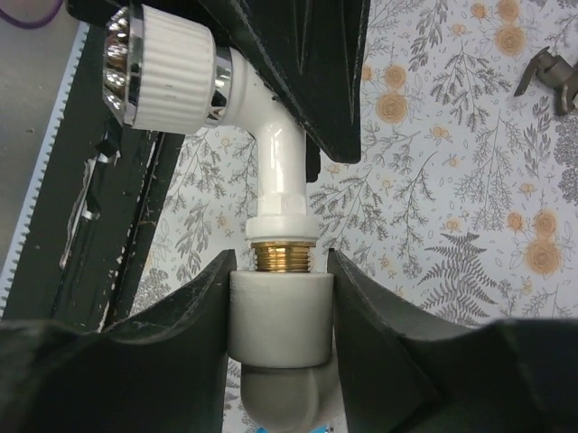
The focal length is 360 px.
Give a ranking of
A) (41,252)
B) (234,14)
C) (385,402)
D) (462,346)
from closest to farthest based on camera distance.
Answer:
(462,346)
(385,402)
(234,14)
(41,252)

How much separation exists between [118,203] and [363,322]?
1.288 ft

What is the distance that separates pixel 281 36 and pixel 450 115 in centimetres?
38.9

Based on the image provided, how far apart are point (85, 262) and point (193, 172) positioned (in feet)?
0.53

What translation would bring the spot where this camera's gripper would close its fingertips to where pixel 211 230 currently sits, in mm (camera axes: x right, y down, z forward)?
(-88, -2, 271)

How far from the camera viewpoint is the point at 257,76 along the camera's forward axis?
0.417 ft

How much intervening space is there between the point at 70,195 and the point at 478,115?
0.51 metres

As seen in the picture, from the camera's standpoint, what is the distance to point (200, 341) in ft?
0.28

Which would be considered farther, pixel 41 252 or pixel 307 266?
pixel 41 252

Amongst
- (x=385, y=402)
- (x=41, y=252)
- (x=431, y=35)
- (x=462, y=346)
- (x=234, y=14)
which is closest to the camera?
(x=462, y=346)

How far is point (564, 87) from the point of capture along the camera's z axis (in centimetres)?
43.1

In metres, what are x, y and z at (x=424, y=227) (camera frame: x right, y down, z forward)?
(0.168, 0.012, 0.431)

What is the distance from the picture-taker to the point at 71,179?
411 mm

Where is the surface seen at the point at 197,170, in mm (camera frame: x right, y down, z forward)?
(-108, -56, 423)

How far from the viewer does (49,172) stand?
41.0 cm

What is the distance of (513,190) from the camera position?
43.9 centimetres

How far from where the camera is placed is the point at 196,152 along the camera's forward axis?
0.42 m

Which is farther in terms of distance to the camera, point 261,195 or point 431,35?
point 431,35

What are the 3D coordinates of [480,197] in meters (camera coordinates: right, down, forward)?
(0.239, -0.026, 0.436)

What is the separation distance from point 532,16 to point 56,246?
655 millimetres

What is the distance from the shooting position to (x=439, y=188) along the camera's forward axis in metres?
0.43

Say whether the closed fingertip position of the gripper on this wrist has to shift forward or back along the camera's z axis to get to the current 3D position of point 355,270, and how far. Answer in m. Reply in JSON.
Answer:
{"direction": "back", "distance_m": 0.030}

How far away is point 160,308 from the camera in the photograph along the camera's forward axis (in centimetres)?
8.8

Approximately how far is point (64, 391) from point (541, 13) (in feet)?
2.01

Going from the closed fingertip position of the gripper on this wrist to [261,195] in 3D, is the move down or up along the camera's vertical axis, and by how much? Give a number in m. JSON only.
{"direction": "up", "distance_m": 0.026}

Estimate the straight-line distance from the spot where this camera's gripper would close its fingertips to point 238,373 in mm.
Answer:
318

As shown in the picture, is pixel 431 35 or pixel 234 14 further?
pixel 431 35
